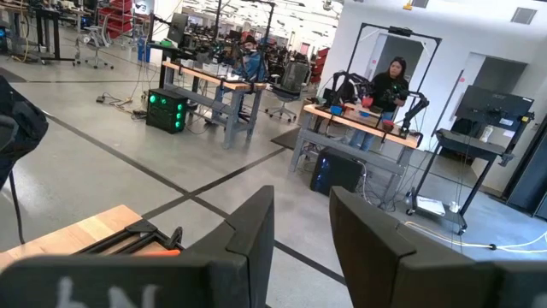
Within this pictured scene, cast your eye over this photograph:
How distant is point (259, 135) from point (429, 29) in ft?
10.064

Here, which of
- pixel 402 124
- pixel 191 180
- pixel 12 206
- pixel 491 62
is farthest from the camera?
pixel 491 62

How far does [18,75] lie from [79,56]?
58.21 inches

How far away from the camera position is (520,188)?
373.6cm

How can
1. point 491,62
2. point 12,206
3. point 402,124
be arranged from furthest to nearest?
point 491,62, point 402,124, point 12,206

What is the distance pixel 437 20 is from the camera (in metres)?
4.107

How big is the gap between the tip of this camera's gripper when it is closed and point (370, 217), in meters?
0.037

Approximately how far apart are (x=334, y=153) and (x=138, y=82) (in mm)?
3823

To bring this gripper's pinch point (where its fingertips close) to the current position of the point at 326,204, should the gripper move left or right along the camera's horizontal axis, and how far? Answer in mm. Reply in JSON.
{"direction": "right", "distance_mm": 537}

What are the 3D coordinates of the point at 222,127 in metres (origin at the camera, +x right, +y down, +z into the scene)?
(-0.712, -0.370, 3.939)

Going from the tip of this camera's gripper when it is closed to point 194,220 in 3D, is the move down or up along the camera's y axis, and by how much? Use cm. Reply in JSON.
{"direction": "down", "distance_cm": 49.3}

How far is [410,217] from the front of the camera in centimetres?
287.3

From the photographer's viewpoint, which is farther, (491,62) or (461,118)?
(491,62)

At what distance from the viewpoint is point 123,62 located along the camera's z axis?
5569 mm

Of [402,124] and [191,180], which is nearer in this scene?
[191,180]

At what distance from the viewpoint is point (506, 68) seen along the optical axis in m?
4.071

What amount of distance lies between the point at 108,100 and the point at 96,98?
0.507ft

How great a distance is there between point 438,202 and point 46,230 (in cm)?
360.2

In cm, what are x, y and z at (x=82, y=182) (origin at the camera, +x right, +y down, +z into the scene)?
(-151.7, 23.7, 217.5)

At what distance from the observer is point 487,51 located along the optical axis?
13.218 feet

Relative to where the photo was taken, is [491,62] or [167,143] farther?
[491,62]

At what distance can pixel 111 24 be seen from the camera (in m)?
5.308

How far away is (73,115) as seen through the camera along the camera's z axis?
322.8cm

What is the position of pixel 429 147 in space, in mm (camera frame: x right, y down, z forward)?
(2030, -69, 3531)

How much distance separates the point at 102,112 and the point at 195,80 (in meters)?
1.245

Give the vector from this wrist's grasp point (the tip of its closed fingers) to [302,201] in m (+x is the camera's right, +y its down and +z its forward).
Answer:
(0.281, 0.457, 2.594)

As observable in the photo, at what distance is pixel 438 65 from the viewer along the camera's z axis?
4237mm
